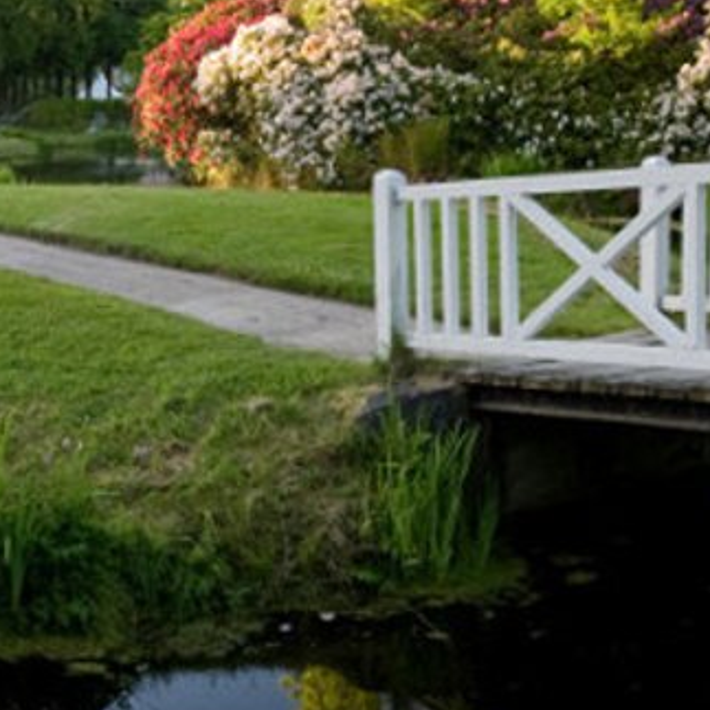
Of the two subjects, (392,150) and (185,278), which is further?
(392,150)

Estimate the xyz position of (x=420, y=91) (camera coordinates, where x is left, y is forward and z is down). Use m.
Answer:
(-0.81, 16.31, -3.26)

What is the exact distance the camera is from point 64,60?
48.9 m

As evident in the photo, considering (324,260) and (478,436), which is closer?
(478,436)

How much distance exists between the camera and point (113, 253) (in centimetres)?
1053

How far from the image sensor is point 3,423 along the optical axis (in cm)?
621

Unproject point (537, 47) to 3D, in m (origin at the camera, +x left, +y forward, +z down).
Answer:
(-2.30, 16.82, -3.91)

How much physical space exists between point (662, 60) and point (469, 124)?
255 centimetres

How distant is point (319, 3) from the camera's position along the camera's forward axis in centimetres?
1761

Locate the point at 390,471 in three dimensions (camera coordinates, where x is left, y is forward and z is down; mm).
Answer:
(-148, 5802, 500)

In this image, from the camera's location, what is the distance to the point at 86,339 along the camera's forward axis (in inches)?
296

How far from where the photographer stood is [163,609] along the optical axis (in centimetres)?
531

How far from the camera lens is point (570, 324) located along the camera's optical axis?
309 inches

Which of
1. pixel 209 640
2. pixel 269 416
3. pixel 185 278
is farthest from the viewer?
pixel 185 278

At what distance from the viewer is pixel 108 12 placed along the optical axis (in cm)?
4967

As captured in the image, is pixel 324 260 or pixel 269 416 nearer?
pixel 269 416

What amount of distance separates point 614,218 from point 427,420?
7.32 m

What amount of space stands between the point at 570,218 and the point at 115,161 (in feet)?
60.8

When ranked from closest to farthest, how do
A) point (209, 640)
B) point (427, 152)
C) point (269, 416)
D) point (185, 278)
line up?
point (209, 640)
point (269, 416)
point (185, 278)
point (427, 152)

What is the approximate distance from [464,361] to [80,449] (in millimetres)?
1871

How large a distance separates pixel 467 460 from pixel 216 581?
121 centimetres

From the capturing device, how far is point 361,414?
6046 mm

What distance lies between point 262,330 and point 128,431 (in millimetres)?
1647
